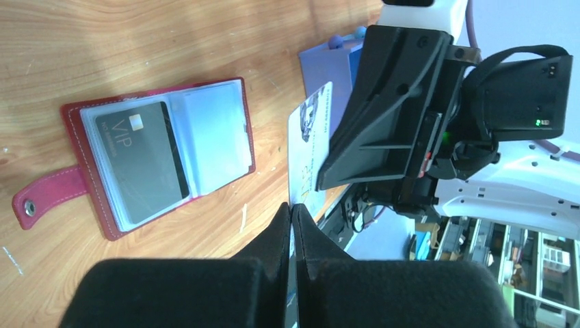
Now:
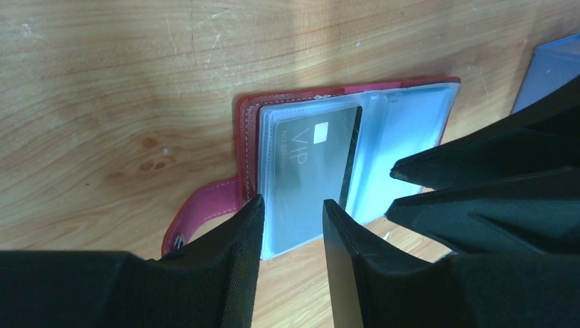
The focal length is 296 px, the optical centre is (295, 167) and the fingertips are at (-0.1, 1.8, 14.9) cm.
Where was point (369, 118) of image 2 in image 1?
[175, 110]
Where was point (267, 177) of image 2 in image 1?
[102, 158]
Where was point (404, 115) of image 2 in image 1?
[202, 104]
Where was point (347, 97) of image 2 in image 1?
[151, 97]
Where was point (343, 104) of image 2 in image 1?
[148, 101]
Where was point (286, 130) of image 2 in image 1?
[105, 121]
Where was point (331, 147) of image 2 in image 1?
[150, 132]
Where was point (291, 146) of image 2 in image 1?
[114, 133]
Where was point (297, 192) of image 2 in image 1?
[133, 169]
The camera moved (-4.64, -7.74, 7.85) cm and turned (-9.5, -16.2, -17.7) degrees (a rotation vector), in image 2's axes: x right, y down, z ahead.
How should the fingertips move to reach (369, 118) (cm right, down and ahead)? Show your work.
Match in image 1: (175, 110)
Lens distortion: small
With the camera's turn undone = (175, 110) rotated by (9.5, 16.2, 17.7) degrees = (289, 41)
Parallax in x = 289 - 369 = -80 px
Pixels from centre = 289 - 295 = -6 px
Depth = (focal length * move right - pixels from centre * move ahead) / parallax = (296 * (-4.64) - (-6) * 7.85) / (-80) = (-1373.44 - (-47.1)) / (-80) = -1326.34 / (-80) = 16.6 cm
Right of the camera = (x - centre x) * depth / focal length = (369 - 295) * 16.6 / 296 = 4.2 cm
Down from the camera = (y - centre y) * depth / focal length = (118 - 167) * 16.6 / 296 = -2.7 cm
From the fingertips = (right, down, depth) - fingertips = (4.2, -2.7, 16.6) - (-0.1, 1.8, 14.9) = (4.3, -4.5, 1.7) cm
Is that point where the fingertips would close? no
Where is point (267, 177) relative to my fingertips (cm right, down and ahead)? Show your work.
Match in image 1: (102, 158)
Lens distortion: small
With the camera's turn undone = (102, 158) rotated by (9.5, 16.2, 17.7) degrees = (217, 72)
Parallax in y = 72 - 177 = -105 px
Pixels from centre = 72 - 167 = -95 px
Depth = (focal length * move down - pixels from centre * move ahead) / parallax = (296 * (-7.74) - (-95) * 7.85) / (-105) = (-2291.04 - (-745.75)) / (-105) = -1545.29 / (-105) = 14.7 cm
Right of the camera = (x - centre x) * depth / focal length = (267 - 295) * 14.7 / 296 = -1.4 cm
Down from the camera = (y - centre y) * depth / focal length = (177 - 167) * 14.7 / 296 = 0.5 cm
From the fingertips = (right, down, depth) - fingertips = (-1.4, 0.5, 14.7) - (-0.1, 1.8, 14.9) = (-1.3, -1.3, -0.2) cm
Is that point where the fingertips would close? maybe
